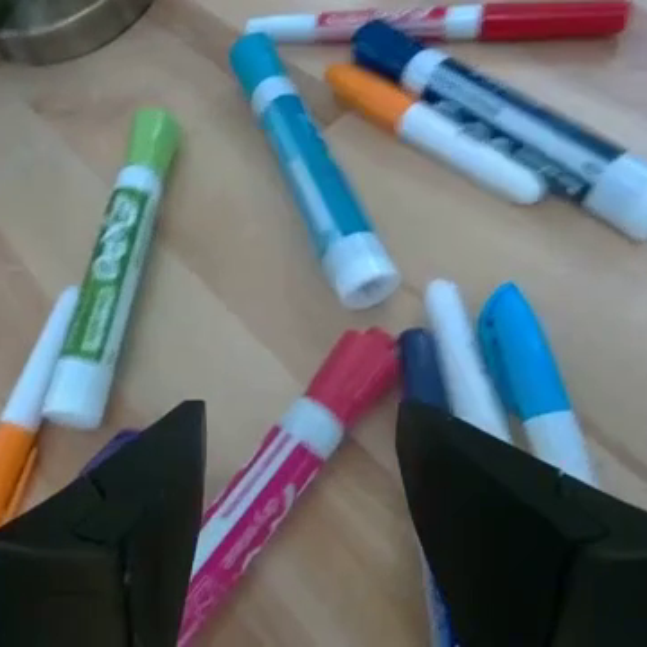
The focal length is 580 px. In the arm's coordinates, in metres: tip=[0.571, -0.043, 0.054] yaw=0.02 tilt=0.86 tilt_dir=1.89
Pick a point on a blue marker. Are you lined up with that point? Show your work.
Blue marker: pixel (308, 166)
Spot straight below the gripper: (360, 486)
Gap right in the picture ≈ -0.005 m
Gap up in the picture ≈ 0.098 m
Picture right, in the arm's axes = (cos(yaw), sin(yaw)) = (cos(0.02), sin(0.02)) = (1.000, 0.020)
Picture up, in the arm's axes = (-sin(yaw), cos(yaw)) = (-0.020, 1.000)
Move = gap right * picture right + gap up * picture up = -0.005 * (1.000, 0.020) + 0.098 * (-0.020, 1.000) = (-0.007, 0.098) m
New position = tip + move = (0.571, -0.043) + (-0.007, 0.098) = (0.564, 0.055) m
Length of the move = sqrt((-0.007)^2 + 0.098^2) = 0.098 m
Lined up (within 0.02 m)? 0.098 >= 0.02, so no
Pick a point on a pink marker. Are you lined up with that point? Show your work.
Pink marker: pixel (302, 423)
Spot straight below the gripper: (360, 486)
Gap right in the picture ≈ -0.012 m
Gap up in the picture ≈ 0.014 m
Picture right, in the arm's axes = (cos(yaw), sin(yaw)) = (cos(0.02), sin(0.02)) = (1.000, 0.020)
Picture up, in the arm's axes = (-sin(yaw), cos(yaw)) = (-0.020, 1.000)
Move = gap right * picture right + gap up * picture up = -0.012 * (1.000, 0.020) + 0.014 * (-0.020, 1.000) = (-0.012, 0.014) m
New position = tip + move = (0.571, -0.043) + (-0.012, 0.014) = (0.559, -0.029) m
Length of the move = sqrt((-0.012)^2 + 0.014^2) = 0.018 m
Lined up (within 0.02 m)? 0.018 < 0.02, so yes
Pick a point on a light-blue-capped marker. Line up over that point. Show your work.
Light-blue-capped marker: pixel (523, 367)
Spot straight below the gripper: (360, 486)
Gap right in the picture ≈ 0.046 m
Gap up in the picture ≈ 0.026 m
Picture right, in the arm's axes = (cos(yaw), sin(yaw)) = (cos(0.02), sin(0.02)) = (1.000, 0.020)
Picture up, in the arm's axes = (-sin(yaw), cos(yaw)) = (-0.020, 1.000)
Move = gap right * picture right + gap up * picture up = 0.046 * (1.000, 0.020) + 0.026 * (-0.020, 1.000) = (0.045, 0.027) m
New position = tip + move = (0.571, -0.043) + (0.045, 0.027) = (0.616, -0.016) m
Length of the move = sqrt(0.045^2 + 0.027^2) = 0.052 m
Already lined up (within 0.02 m)? 0.052 >= 0.02, so no
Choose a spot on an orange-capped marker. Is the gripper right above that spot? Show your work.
Orange-capped marker: pixel (2, 471)
Spot straight below the gripper: (360, 486)
Gap right in the picture ≈ -0.107 m
Gap up in the picture ≈ 0.009 m
Picture right, in the arm's axes = (cos(yaw), sin(yaw)) = (cos(0.02), sin(0.02)) = (1.000, 0.020)
Picture up, in the arm's axes = (-sin(yaw), cos(yaw)) = (-0.020, 1.000)
Move = gap right * picture right + gap up * picture up = -0.107 * (1.000, 0.020) + 0.009 * (-0.020, 1.000) = (-0.107, 0.007) m
New position = tip + move = (0.571, -0.043) + (-0.107, 0.007) = (0.464, -0.036) m
Length of the move = sqrt((-0.107)^2 + 0.007^2) = 0.107 m
Lined up (within 0.02 m)? 0.107 >= 0.02, so no
